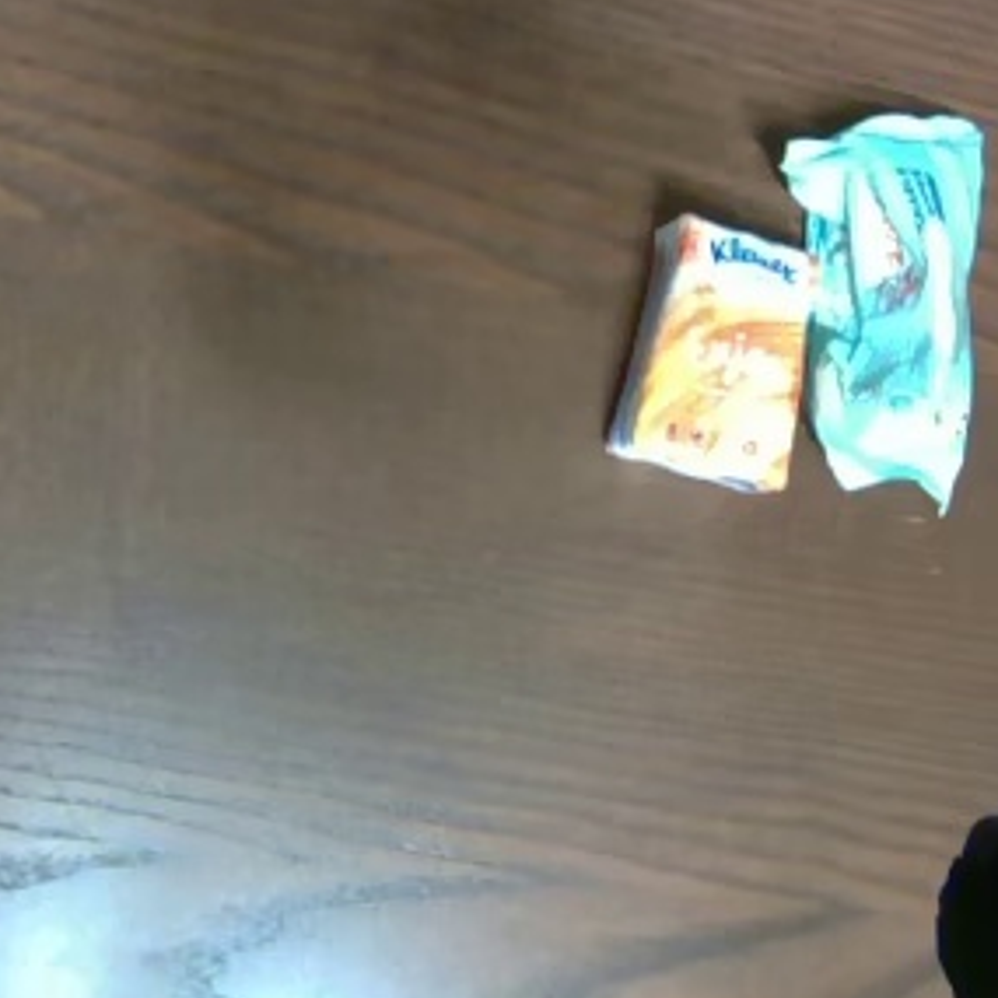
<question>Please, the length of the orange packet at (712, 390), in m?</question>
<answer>0.073 m</answer>
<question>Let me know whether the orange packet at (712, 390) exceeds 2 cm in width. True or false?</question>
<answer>true</answer>
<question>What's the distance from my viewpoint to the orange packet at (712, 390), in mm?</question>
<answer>333 mm</answer>
